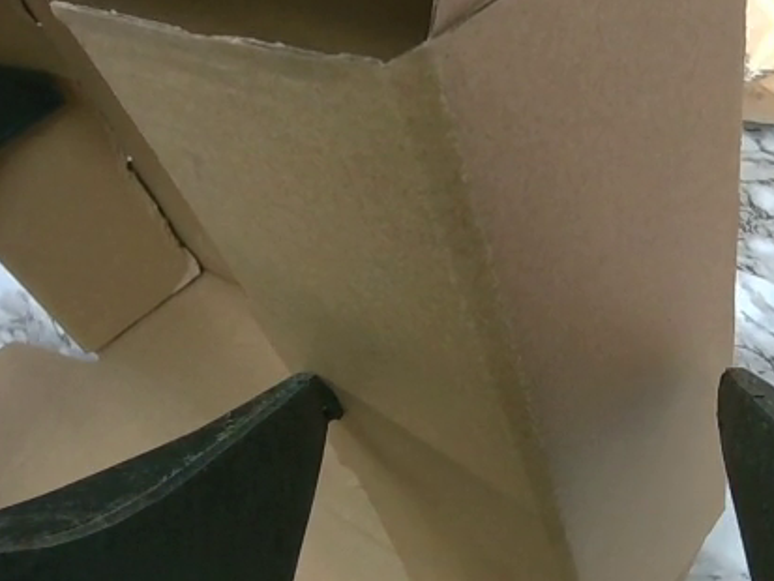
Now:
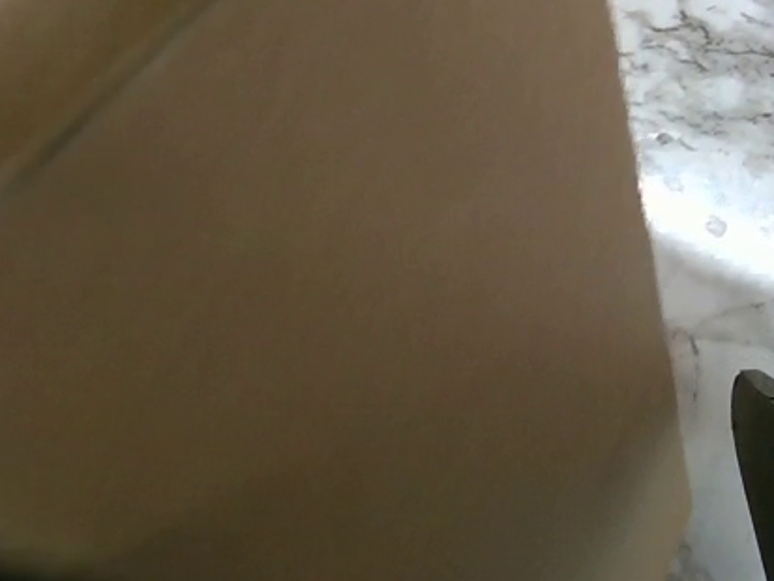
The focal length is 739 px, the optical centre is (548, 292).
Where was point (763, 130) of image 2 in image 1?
hidden
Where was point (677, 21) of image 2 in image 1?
hidden
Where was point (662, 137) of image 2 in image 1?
hidden
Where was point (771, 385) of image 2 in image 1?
on the gripper
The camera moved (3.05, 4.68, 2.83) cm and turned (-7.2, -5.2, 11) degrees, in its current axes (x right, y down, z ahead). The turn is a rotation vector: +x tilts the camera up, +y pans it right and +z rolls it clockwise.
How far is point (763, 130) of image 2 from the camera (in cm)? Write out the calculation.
In image 1: hidden, so can't triangulate
Depth ≈ 23.0 cm
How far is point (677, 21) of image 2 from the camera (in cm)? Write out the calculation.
In image 1: hidden, so can't triangulate
Depth ≈ 24.4 cm
